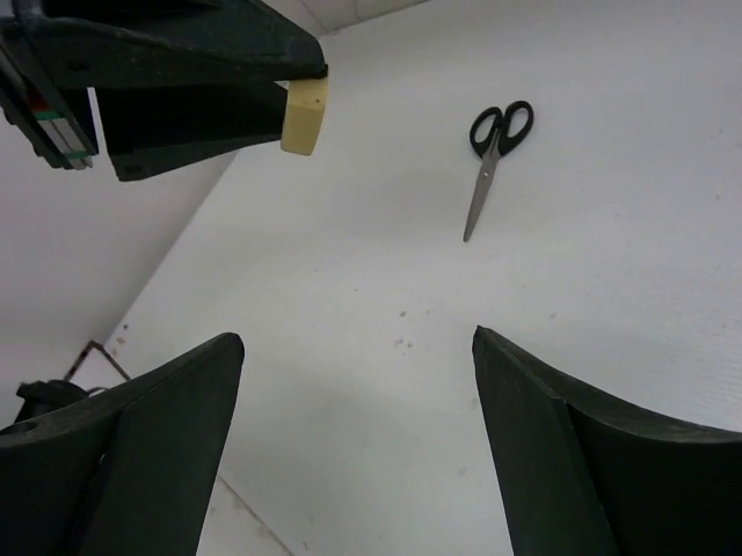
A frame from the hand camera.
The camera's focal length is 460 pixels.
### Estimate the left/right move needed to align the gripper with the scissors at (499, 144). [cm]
12.7cm right

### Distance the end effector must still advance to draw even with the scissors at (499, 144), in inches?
11.8in

